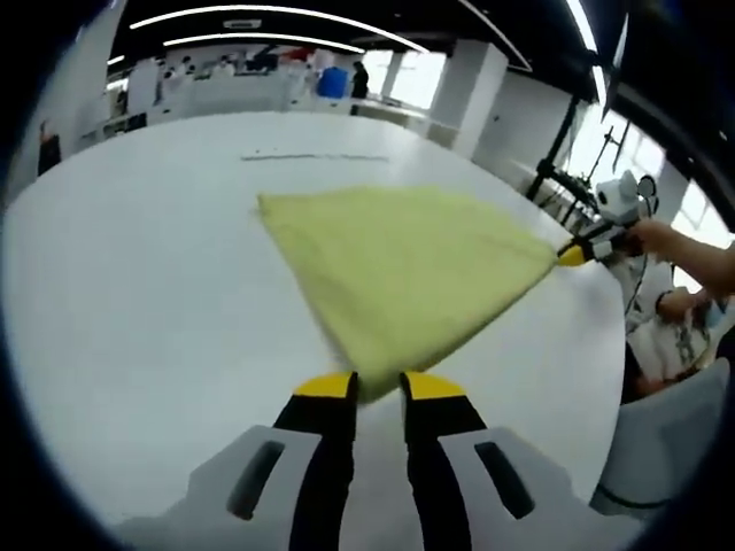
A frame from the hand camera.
How far away does the spot at pixel (428, 300) sit from the point where this was shot? Report lengths in cm. No need to be exact. Answer in a sentence.
=> Its depth is about 18 centimetres.
How far does the spot at pixel (216, 449) lie from the point of view of this shot? Report lengths in cm. No need to be exact. Tell me briefly.
=> Around 8 centimetres.
Figure out the depth difference between the spot at pixel (346, 202) and the closer spot at pixel (493, 387)
Report lengths in cm. No need to be exact. Answer in a sentence.
=> The spot at pixel (346, 202) is 12 centimetres farther back.
Quick check: how far is the spot at pixel (286, 348) from the spot at pixel (216, 449)? Report lengths in cm. No need to be exact. Answer in a sentence.
=> It's about 8 centimetres.
Depth reading at the spot at pixel (286, 348)? Report lengths in cm. No need to be exact. Tell me briefly.
=> About 13 centimetres from the camera.
What's the distance from my viewpoint to the spot at pixel (349, 303)? Report lengths in cm. No need to be exact. Tell me briefly.
=> 16 centimetres or so.
camera to the spot at pixel (528, 287) distance pls
Report lengths in cm. No need to be exact. Answer in a sentence.
=> I'd estimate 24 centimetres.
Find the real distance, not the image one, between the spot at pixel (493, 387) and the spot at pixel (428, 300). Report lengths in cm. No need to be exact. Tell me briefly.
=> 8 centimetres
